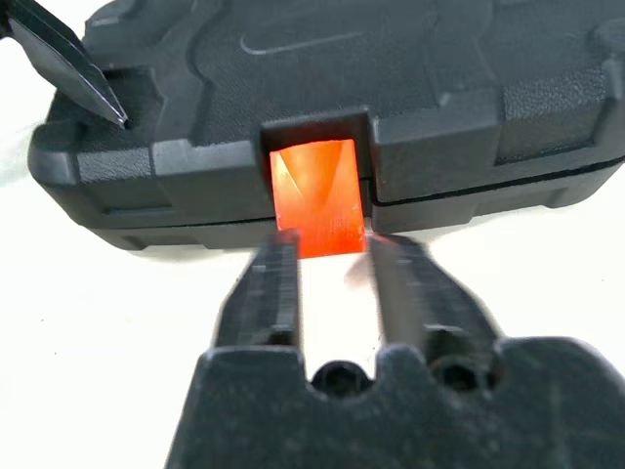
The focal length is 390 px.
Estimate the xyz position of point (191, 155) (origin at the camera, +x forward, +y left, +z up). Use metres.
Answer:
(0.128, 0.039, 0.026)

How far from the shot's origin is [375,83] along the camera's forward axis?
0.420 feet

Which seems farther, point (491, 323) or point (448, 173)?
point (448, 173)

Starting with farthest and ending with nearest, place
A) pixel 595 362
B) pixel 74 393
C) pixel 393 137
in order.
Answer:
pixel 74 393
pixel 393 137
pixel 595 362

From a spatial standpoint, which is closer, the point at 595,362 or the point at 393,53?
the point at 595,362

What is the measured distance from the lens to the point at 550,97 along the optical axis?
0.374 ft

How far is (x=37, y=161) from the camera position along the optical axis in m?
0.140

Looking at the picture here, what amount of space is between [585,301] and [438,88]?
0.087 meters

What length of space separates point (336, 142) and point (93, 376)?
5.13 inches

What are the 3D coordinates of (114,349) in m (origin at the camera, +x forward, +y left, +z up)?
(0.156, 0.079, -0.047)

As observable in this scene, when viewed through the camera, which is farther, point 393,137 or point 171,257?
point 171,257

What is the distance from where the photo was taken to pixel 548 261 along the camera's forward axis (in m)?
0.139

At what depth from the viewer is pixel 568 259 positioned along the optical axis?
0.138 m

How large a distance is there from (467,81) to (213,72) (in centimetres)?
9.3

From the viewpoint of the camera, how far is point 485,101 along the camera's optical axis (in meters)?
0.116

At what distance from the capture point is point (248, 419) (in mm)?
49

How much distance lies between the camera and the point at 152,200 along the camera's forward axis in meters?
0.143

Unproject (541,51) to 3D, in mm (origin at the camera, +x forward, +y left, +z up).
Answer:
(122, -74, 58)

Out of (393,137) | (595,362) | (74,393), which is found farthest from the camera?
(74,393)

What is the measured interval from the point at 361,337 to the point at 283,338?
0.080m

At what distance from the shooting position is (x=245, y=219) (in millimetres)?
148

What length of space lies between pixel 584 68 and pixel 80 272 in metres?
0.213

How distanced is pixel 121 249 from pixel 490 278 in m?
0.163
